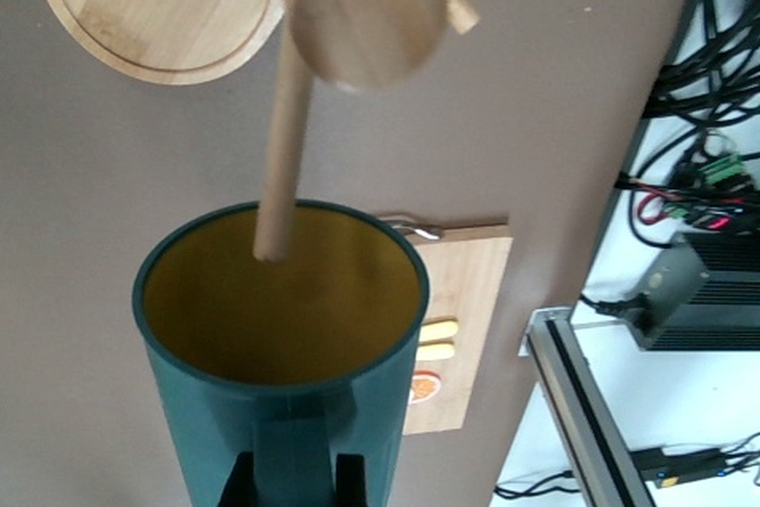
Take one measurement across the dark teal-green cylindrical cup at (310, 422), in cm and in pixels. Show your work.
Physical size ≈ 6.8 cm
Endpoints: (159, 393), (398, 439)
Apparent size = √((398 - 159)² + (439 - 393)²) = 243 px
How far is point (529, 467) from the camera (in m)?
0.924
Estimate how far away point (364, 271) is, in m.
0.199
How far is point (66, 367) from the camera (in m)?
0.609
